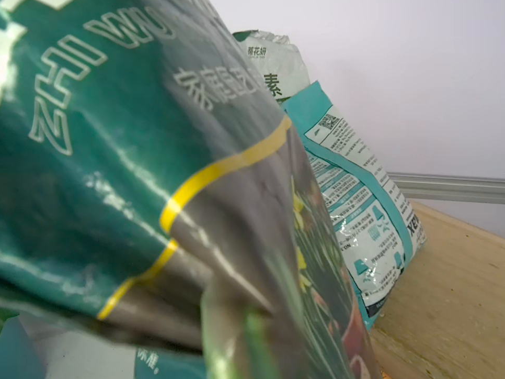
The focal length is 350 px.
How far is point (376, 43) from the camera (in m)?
0.519
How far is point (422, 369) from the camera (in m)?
0.264
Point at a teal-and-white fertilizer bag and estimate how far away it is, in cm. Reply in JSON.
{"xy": [376, 223], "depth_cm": 29.1}
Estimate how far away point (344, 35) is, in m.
0.520
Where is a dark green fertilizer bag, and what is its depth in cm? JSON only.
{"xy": [31, 140], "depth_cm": 6.3}
